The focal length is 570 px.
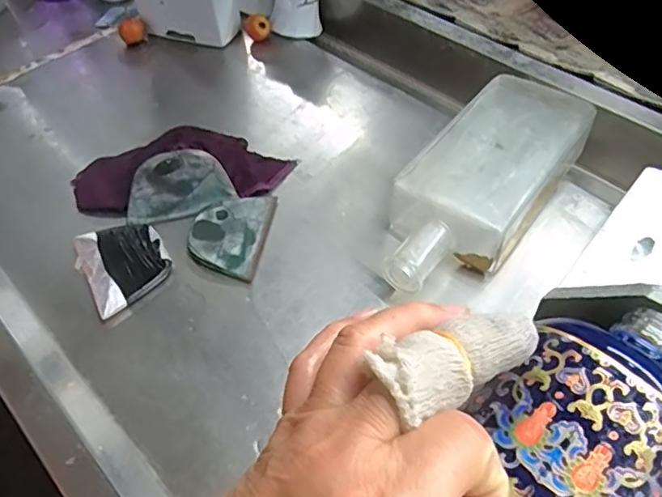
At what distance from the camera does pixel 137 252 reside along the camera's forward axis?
1.423 ft

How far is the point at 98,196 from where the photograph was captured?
0.476m

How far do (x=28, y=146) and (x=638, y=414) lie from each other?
54.5 centimetres

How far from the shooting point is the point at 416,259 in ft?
1.260

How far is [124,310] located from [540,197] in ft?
1.031

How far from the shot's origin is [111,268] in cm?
42.7

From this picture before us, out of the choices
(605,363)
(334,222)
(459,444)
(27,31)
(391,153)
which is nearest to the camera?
(459,444)

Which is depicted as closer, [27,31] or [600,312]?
[600,312]

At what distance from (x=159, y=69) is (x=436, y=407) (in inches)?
21.88

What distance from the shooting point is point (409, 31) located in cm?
58.8

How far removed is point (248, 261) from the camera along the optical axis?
1.405 ft

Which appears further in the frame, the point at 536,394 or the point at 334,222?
the point at 334,222

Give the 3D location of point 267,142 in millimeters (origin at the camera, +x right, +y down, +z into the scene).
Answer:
(-58, -98, 527)

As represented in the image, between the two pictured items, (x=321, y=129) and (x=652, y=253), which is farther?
(x=321, y=129)

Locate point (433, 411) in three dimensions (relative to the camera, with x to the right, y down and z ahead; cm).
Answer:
(3.2, 5.0, 17.7)

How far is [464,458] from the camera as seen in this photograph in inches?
6.43

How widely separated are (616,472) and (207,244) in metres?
0.316

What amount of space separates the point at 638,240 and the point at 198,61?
1.548 feet

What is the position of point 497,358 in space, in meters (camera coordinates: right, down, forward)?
(0.055, 0.036, 0.189)

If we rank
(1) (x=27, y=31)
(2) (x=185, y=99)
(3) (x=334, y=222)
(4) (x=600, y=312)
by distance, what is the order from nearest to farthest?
(4) (x=600, y=312) < (3) (x=334, y=222) < (2) (x=185, y=99) < (1) (x=27, y=31)

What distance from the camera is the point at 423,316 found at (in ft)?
0.663

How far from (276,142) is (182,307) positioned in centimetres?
18.9

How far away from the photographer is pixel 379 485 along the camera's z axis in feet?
0.508
